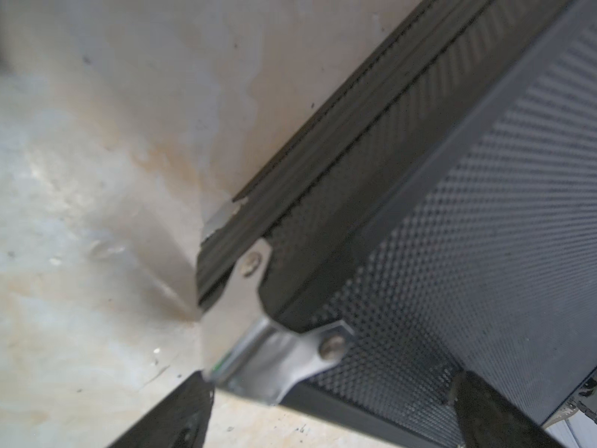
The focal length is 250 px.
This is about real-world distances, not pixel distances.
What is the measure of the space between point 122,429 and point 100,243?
3.25 inches

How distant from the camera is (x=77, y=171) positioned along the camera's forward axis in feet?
0.238

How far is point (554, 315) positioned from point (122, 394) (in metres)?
0.191

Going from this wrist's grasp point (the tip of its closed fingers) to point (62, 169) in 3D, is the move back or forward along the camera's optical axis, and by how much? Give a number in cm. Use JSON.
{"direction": "back", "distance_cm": 2.2}

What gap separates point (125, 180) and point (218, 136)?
0.028 metres

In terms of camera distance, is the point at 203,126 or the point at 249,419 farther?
the point at 249,419

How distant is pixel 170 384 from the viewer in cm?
11.1

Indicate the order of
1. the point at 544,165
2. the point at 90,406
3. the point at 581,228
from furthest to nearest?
1. the point at 90,406
2. the point at 581,228
3. the point at 544,165

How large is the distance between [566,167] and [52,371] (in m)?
0.169

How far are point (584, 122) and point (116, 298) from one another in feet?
0.477

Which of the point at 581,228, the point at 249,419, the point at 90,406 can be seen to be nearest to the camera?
the point at 581,228

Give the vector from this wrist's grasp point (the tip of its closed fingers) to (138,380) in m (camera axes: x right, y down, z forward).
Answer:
(-0.072, 0.006, 0.011)

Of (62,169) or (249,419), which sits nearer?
(62,169)

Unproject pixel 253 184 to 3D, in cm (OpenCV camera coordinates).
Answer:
(-1.5, -1.3, 8.9)

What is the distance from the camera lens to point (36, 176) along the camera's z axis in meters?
0.070

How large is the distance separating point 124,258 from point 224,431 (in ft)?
0.354

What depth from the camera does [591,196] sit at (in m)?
0.073

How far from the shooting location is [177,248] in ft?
0.292

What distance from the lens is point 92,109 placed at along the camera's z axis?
68mm

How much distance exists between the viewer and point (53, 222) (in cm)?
7.5

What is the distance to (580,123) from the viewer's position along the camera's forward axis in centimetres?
5.8

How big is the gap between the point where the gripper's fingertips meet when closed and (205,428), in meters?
0.045

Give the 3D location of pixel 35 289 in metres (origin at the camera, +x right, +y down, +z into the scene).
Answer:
(-0.076, 0.018, 0.080)

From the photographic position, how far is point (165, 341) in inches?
4.01

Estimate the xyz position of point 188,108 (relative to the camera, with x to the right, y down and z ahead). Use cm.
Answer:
(-3.0, -3.1, 7.5)

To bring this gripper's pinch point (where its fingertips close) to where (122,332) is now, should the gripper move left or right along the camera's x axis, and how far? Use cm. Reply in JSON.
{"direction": "left", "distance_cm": 7.1}
